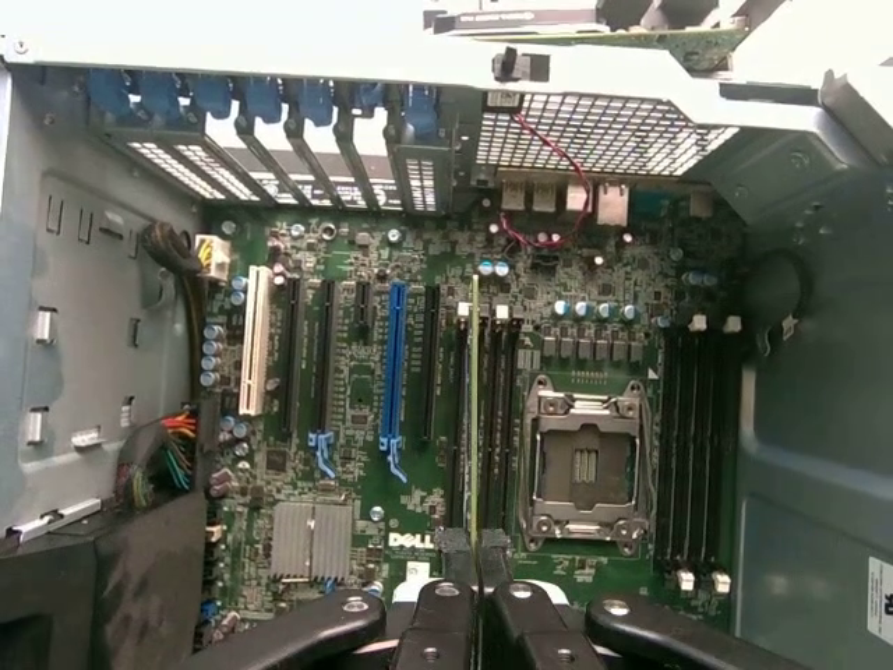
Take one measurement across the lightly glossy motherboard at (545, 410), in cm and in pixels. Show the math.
Actual span ≈ 30.7 cm
Edge pixels: (221, 419), (735, 406)
Span in pixels = √((735 − 221)² + (419 − 406)²) = 514 px
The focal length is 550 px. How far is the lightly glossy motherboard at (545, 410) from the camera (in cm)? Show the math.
Distance from the camera = focal length × actual span ÷ span in pixels = 550 × 30.7 ÷ 514 = 32.9 cm
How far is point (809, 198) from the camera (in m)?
0.239
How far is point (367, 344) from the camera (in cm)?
33.1
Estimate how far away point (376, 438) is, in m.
0.329
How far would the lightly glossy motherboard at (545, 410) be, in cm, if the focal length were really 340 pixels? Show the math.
Distance from the camera = focal length × actual span ÷ span in pixels = 340 × 30.7 ÷ 514 = 20.3 cm
